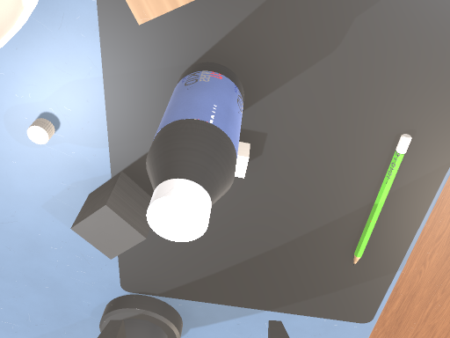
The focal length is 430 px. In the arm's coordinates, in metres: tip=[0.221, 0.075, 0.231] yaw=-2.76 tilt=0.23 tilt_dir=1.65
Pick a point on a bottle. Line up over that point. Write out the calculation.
Bottle: pixel (194, 151)
Spot straight below the gripper: (244, 31)
Gap right in the image ≈ -0.020 m
Gap up in the image ≈ -0.028 m
Image right, in the arm's axes = (cos(yaw), sin(yaw)) = (cos(-2.76), sin(-2.76)) = (-0.928, -0.372)
Image up, in the arm's axes = (-sin(yaw), cos(yaw)) = (0.372, -0.928)
Move = gap right * image right + gap up * image up = -0.020 * (-0.928, -0.372) + (-0.028) * (0.372, -0.928) = (0.008, 0.033) m
Target = tip + move = (0.221, 0.075) + (0.008, 0.033) = (0.229, 0.108) m
Length of the move = sqrt(0.008^2 + 0.033^2) = 0.034 m
Lined up to begin with (within 0.02 m)? 0.034 >= 0.02, so no
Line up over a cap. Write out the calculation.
Cap: pixel (40, 131)
Spot straight below the gripper: (244, 31)
Gap right in the image ≈ -0.156 m
Gap up in the image ≈ -0.075 m
Image right, in the arm's axes = (cos(yaw), sin(yaw)) = (cos(-2.76), sin(-2.76)) = (-0.928, -0.372)
Image up, in the arm's axes = (-sin(yaw), cos(yaw)) = (0.372, -0.928)
Move = gap right * image right + gap up * image up = -0.156 * (-0.928, -0.372) + (-0.075) * (0.372, -0.928) = (0.117, 0.128) m
Target = tip + move = (0.221, 0.075) + (0.117, 0.128) = (0.338, 0.203) m
Length of the move = sqrt(0.117^2 + 0.128^2) = 0.173 m
Lined up to begin with (within 0.02 m)? 0.173 >= 0.02, so no
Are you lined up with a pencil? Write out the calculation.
Pencil: pixel (382, 194)
Spot straight below the gripper: (244, 31)
Gap right in the image ≈ 0.111 m
Gap up in the image ≈ -0.128 m
Image right, in the arm's axes = (cos(yaw), sin(yaw)) = (cos(-2.76), sin(-2.76)) = (-0.928, -0.372)
Image up, in the arm's axes = (-sin(yaw), cos(yaw)) = (0.372, -0.928)
Move = gap right * image right + gap up * image up = 0.111 * (-0.928, -0.372) + (-0.128) * (0.372, -0.928) = (-0.151, 0.077) m
Target = tip + move = (0.221, 0.075) + (-0.151, 0.077) = (0.070, 0.152) m
Length of the move = sqrt((-0.151)^2 + 0.077^2) = 0.169 m
Lined up (within 0.02 m)? 0.169 >= 0.02, so no
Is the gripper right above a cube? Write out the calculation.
Cube: pixel (114, 216)
Spot straight below the gripper: (244, 31)
Gap right in the image ≈ -0.098 m
Gap up in the image ≈ -0.131 m
Image right, in the arm's axes = (cos(yaw), sin(yaw)) = (cos(-2.76), sin(-2.76)) = (-0.928, -0.372)
Image up, in the arm's axes = (-sin(yaw), cos(yaw)) = (0.372, -0.928)
Move = gap right * image right + gap up * image up = -0.098 * (-0.928, -0.372) + (-0.131) * (0.372, -0.928) = (0.042, 0.158) m
Target = tip + move = (0.221, 0.075) + (0.042, 0.158) = (0.263, 0.233) m
Length of the move = sqrt(0.042^2 + 0.158^2) = 0.163 m
Lined up (within 0.02 m)? 0.163 >= 0.02, so no
